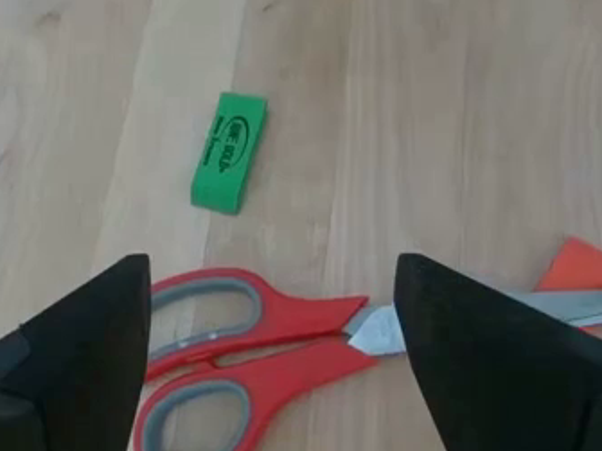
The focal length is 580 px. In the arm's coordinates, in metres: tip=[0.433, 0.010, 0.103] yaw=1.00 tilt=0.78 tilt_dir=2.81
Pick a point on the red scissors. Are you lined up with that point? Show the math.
Red scissors: pixel (247, 367)
Where the gripper would land if lowered straight down: (319, 346)
Offset right in the image ≈ -0.026 m
Offset up in the image ≈ -0.006 m
Image right, in the arm's axes = (cos(yaw), sin(yaw)) = (cos(1.00), sin(1.00)) = (0.540, 0.841)
Image up, in the arm's axes = (-sin(yaw), cos(yaw)) = (-0.841, 0.540)
Move = offset right × image right + offset up × image up = -0.026 × (0.540, 0.841) + (-0.006) × (-0.841, 0.540) = (-0.009, -0.025) m
Goal = tip + move = (0.433, 0.010) + (-0.009, -0.025) = (0.424, -0.015) m
Distance to move = √((-0.009)² + (-0.025)²) = 0.027 m
Lined up (within 0.02 m)? 0.027 ≥ 0.02, so no
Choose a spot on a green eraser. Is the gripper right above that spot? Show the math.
Green eraser: pixel (229, 151)
Where the gripper would land if lowered straight down: (319, 346)
Offset right in the image ≈ -0.031 m
Offset up in the image ≈ 0.076 m
Image right, in the arm's axes = (cos(yaw), sin(yaw)) = (cos(1.00), sin(1.00)) = (0.540, 0.841)
Image up, in the arm's axes = (-sin(yaw), cos(yaw)) = (-0.841, 0.540)
Move = offset right × image right + offset up × image up = -0.031 × (0.540, 0.841) + 0.076 × (-0.841, 0.540) = (-0.081, 0.015) m
Goal = tip + move = (0.433, 0.010) + (-0.081, 0.015) = (0.352, 0.025) m
Distance to move = √((-0.081)² + 0.015²) = 0.082 m
Lined up (within 0.02 m)? 0.082 ≥ 0.02, so no
